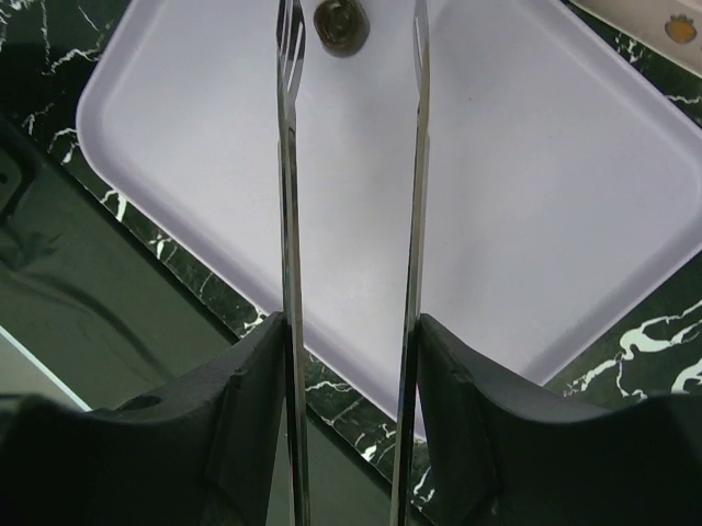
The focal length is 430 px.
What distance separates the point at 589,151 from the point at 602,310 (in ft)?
0.29

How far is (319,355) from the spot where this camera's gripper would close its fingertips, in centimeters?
12.2

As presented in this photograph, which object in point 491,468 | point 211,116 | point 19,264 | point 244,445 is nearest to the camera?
point 491,468

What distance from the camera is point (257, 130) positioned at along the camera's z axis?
24.3cm

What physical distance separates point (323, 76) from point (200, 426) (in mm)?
208

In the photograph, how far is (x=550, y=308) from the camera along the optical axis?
9.60 inches

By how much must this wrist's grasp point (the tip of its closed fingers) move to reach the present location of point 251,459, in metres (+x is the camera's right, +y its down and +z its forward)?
(-0.022, 0.024, -0.053)

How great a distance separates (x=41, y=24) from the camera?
0.25 metres

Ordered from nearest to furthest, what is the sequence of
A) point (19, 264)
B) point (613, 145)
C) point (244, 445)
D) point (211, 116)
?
1. point (244, 445)
2. point (613, 145)
3. point (211, 116)
4. point (19, 264)

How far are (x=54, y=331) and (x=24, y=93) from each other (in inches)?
6.13

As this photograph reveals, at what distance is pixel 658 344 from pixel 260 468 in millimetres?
240

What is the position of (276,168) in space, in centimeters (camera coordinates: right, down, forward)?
(-4.5, -5.7, 24.7)

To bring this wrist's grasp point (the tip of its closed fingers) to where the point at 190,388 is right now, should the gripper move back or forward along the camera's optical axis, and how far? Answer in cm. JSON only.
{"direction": "back", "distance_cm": 6.5}

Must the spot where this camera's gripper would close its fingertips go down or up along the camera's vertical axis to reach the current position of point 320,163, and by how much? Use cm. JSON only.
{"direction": "up", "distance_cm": 7.8}

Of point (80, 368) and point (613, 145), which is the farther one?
point (80, 368)

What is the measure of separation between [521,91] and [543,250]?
0.278 ft

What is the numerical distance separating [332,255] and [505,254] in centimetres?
9.8

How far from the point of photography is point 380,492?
29.4 cm

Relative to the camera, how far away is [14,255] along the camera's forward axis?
28.6 centimetres

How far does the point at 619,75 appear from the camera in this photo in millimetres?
207

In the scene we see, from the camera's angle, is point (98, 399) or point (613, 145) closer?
point (613, 145)

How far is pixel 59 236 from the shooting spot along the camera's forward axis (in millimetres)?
278

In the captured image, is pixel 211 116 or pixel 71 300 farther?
pixel 71 300

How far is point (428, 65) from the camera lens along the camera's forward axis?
21.9cm

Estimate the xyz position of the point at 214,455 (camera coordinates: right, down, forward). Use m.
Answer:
(-0.024, 0.032, 0.073)

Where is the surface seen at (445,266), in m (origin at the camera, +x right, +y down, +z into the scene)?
(0.052, 0.000, 0.247)

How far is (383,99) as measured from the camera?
0.751 feet
